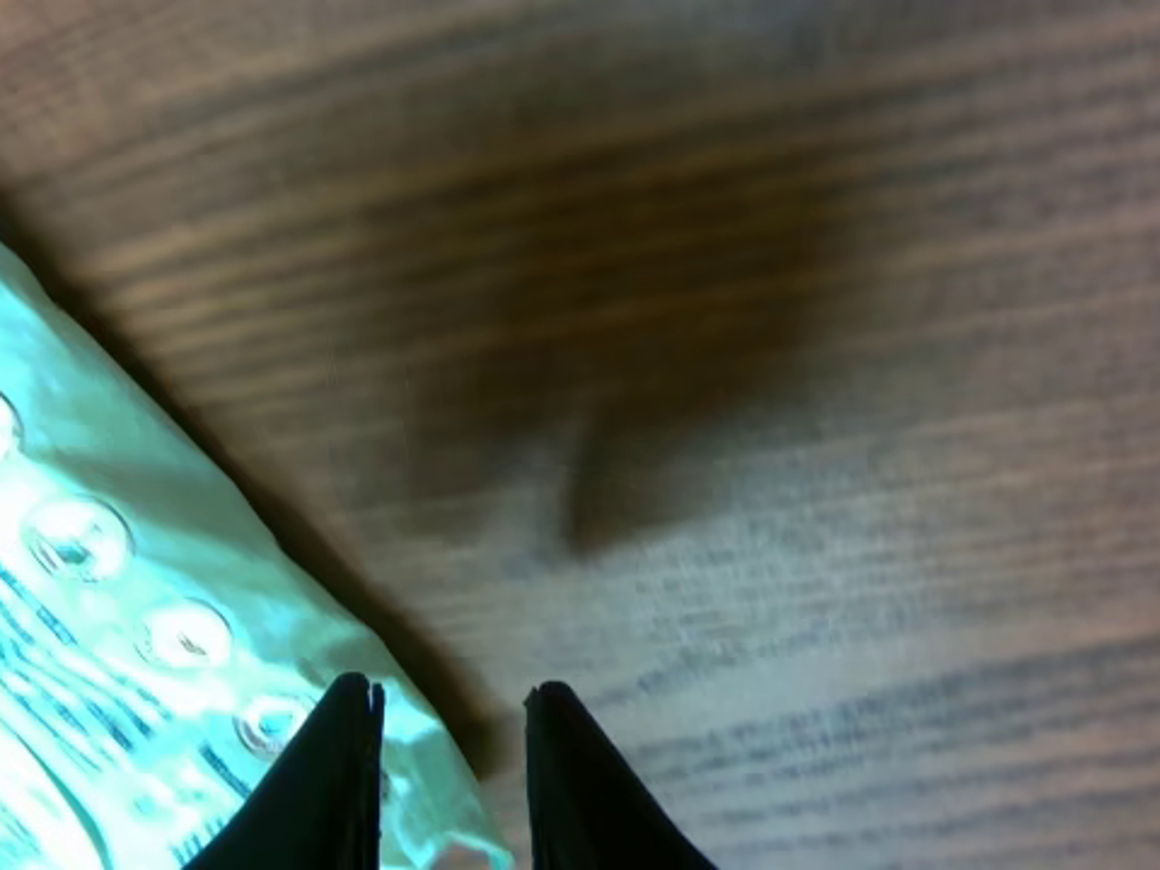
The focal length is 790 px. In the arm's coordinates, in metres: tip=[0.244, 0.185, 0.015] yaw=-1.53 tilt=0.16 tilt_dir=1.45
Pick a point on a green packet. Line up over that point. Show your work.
Green packet: pixel (6, 578)
Spot straight below the gripper: (498, 604)
Error right in the image ≈ -0.061 m
Error up in the image ≈ 0.012 m
Image right, in the arm's axes = (cos(yaw), sin(yaw)) = (cos(-1.53), sin(-1.53)) = (0.041, -0.999)
Image up, in the arm's axes = (-sin(yaw), cos(yaw)) = (0.999, 0.041)
Move = error right × image right + error up × image up = -0.061 × (0.041, -0.999) + 0.012 × (0.999, 0.041) = (0.009, 0.061) m
Target = tip + move = (0.244, 0.185) + (0.009, 0.061) = (0.253, 0.246) m
Length of the move = √(0.009² + 0.061²) = 0.062 m
Lined up to begin with (within 0.02 m)? 0.062 ≥ 0.02, so no
